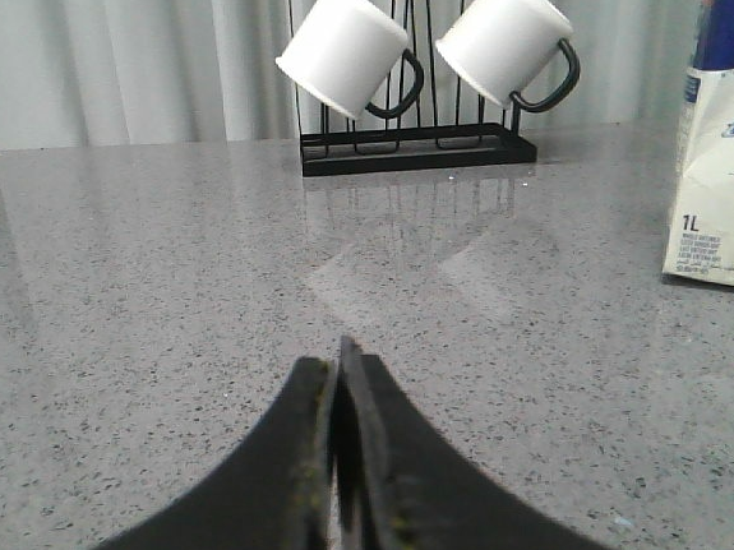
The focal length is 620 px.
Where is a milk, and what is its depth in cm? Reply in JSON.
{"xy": [707, 166], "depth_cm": 31.6}
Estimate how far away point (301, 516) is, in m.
0.066
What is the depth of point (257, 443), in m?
0.085
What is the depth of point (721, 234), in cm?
32.2
